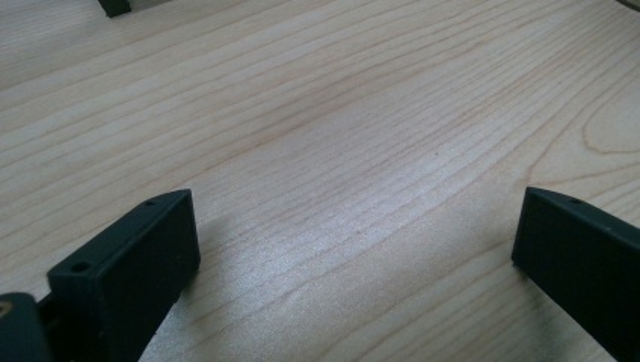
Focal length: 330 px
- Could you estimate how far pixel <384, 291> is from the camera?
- 125 mm
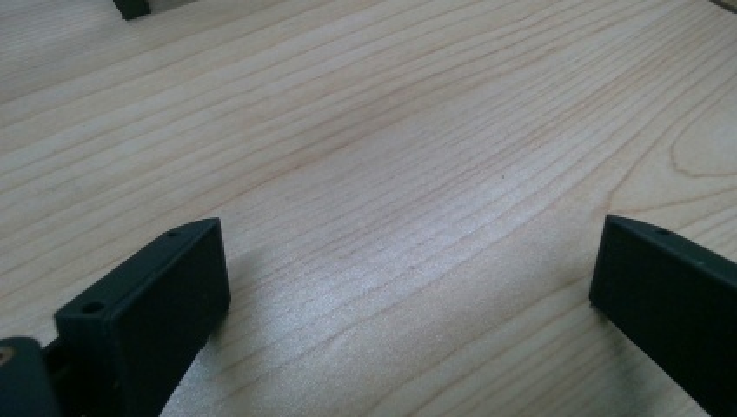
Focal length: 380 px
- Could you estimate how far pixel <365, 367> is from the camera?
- 120 mm
